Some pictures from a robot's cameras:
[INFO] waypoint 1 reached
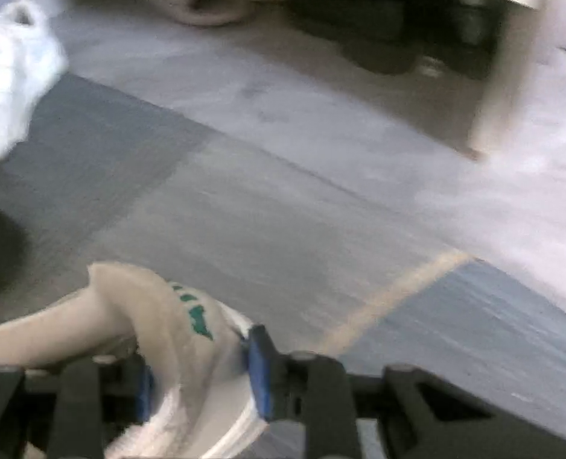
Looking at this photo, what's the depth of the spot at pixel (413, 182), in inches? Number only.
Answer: 15.6
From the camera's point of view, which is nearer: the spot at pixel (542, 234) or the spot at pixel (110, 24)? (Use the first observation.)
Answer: spot at pixel (542, 234)
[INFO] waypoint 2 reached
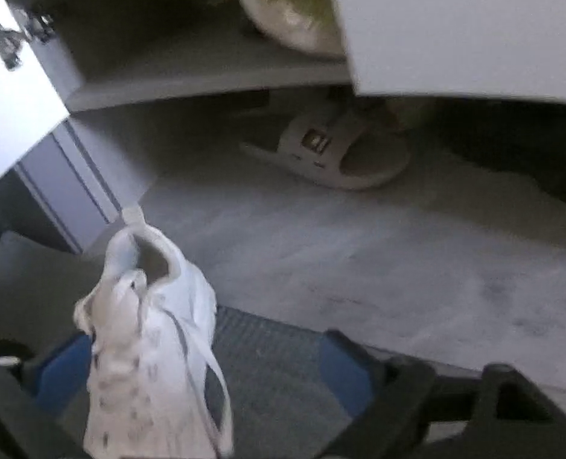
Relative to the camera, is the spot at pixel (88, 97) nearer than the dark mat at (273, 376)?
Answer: no
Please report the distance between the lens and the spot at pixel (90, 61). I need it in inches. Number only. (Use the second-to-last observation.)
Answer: 20.9
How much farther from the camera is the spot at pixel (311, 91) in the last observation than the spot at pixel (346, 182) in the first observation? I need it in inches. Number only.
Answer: 7.1
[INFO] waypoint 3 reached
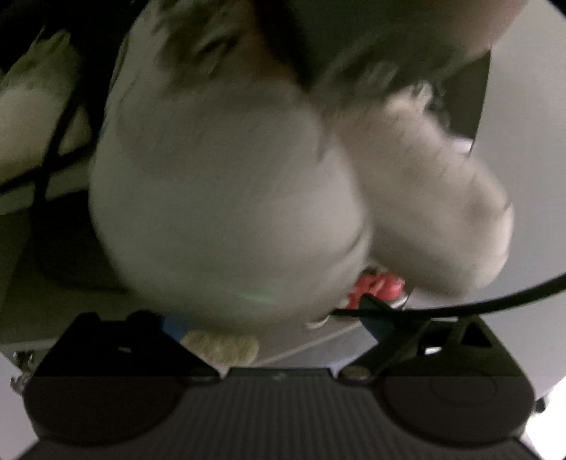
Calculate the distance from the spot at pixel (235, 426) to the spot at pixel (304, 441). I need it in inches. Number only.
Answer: 0.6
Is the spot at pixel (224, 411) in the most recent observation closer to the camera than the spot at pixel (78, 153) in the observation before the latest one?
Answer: yes
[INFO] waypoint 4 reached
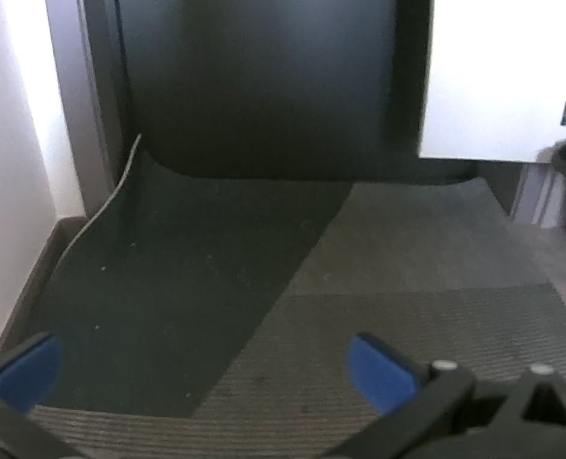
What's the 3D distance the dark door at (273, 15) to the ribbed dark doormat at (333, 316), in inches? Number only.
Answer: 23.8
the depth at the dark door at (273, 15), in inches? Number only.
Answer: 33.6
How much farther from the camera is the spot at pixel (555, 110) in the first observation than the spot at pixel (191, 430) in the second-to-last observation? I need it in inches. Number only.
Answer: 17.9
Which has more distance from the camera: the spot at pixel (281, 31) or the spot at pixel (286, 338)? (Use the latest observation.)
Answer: spot at pixel (281, 31)
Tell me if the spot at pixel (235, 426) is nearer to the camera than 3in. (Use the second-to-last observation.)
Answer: yes
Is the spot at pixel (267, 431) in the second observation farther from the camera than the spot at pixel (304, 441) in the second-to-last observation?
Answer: yes
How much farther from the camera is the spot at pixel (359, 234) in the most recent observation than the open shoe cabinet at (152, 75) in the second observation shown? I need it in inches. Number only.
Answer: 19.6
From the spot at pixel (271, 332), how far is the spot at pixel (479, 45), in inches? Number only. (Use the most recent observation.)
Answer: 25.2
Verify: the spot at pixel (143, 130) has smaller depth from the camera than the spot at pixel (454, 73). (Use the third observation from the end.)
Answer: no
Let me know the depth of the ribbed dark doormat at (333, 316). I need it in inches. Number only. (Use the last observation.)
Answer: 28.9
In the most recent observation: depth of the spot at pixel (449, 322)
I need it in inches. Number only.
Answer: 28.6
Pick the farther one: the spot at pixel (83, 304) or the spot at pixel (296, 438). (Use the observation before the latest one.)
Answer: spot at pixel (83, 304)
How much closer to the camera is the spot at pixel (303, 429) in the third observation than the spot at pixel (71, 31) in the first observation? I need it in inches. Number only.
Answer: 22.0
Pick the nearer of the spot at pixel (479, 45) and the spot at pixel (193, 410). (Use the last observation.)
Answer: spot at pixel (193, 410)
